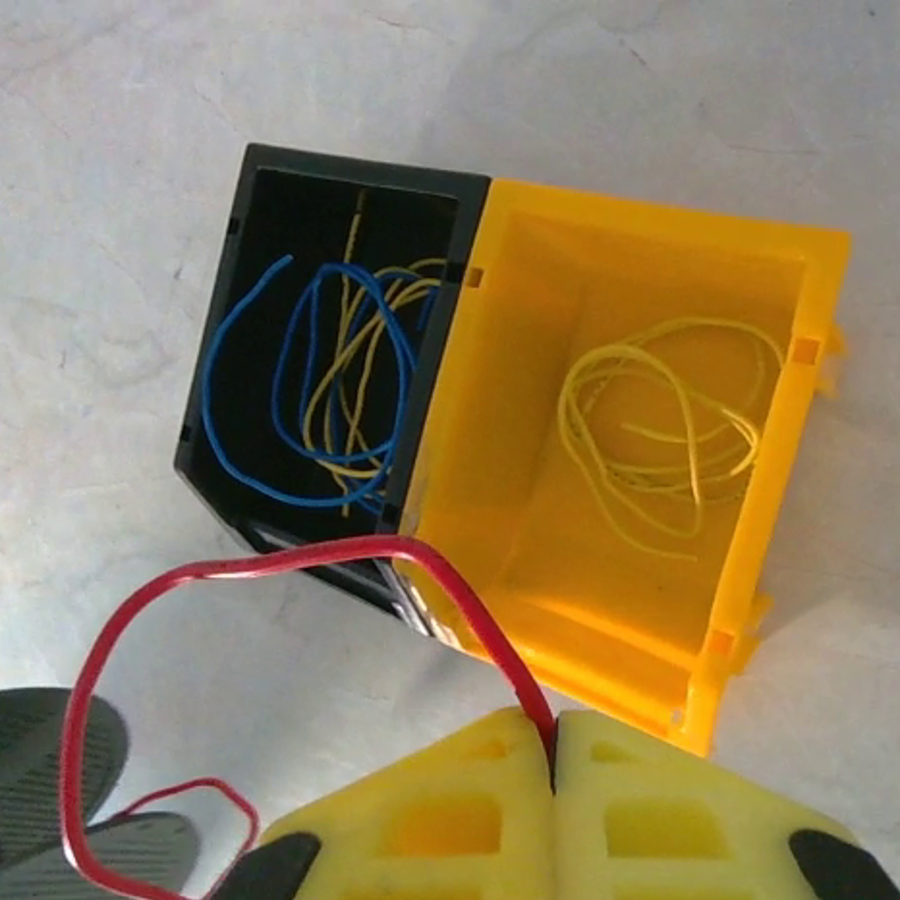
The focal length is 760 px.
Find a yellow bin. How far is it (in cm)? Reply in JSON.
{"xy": [638, 632], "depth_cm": 30.3}
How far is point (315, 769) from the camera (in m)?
0.389
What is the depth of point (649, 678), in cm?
27.6
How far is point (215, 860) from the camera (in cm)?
41.9
